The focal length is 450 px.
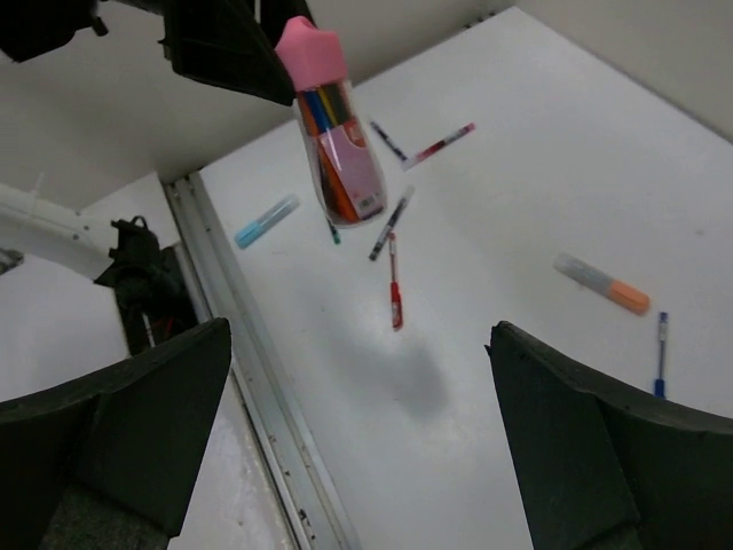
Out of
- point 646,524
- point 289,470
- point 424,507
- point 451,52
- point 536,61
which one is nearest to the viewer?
point 646,524

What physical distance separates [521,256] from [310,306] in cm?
29.7

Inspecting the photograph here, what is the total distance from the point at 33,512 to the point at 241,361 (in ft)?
1.859

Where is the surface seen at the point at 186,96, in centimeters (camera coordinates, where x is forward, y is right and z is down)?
(76.1, -32.5, -29.8)

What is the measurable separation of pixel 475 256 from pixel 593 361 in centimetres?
19.8

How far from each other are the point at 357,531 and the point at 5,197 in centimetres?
50.8

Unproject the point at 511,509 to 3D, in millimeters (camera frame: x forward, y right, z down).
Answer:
(461, 139, 246)

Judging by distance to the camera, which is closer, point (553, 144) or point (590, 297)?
point (590, 297)

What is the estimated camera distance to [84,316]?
2.297 ft

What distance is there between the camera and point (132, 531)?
0.091 m

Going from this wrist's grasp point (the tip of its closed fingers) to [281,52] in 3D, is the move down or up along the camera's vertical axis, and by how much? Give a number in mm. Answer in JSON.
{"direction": "up", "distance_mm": 156}

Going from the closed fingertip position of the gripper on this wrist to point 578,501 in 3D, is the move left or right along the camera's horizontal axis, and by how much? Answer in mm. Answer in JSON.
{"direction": "right", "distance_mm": 44}

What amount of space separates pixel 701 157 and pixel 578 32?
0.311 m

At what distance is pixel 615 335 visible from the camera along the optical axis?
52.9cm

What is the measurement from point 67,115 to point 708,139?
967 millimetres

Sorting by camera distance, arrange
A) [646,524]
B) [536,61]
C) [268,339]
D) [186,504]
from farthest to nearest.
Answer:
[536,61]
[268,339]
[186,504]
[646,524]

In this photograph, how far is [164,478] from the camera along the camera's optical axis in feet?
0.342

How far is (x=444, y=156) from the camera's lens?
72.1 centimetres

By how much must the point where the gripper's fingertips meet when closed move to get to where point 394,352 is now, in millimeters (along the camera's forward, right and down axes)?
(424, 28, 83)

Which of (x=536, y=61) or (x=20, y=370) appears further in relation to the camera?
(x=536, y=61)

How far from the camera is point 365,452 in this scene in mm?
519

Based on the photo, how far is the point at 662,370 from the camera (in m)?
0.496

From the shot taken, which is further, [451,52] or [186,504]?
[451,52]

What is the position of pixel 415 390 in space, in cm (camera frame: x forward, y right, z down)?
(54.4, 4.6, 14.3)

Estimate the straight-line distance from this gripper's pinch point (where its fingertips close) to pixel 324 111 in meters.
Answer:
0.181

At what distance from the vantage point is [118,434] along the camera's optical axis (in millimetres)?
86

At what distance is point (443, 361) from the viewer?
55.5 centimetres
